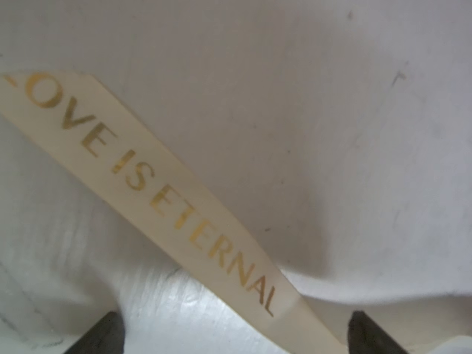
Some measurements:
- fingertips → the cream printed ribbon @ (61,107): 9.2 cm
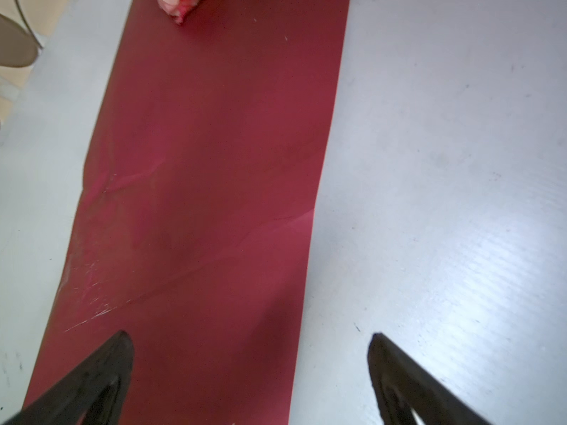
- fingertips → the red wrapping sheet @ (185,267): 13.7 cm
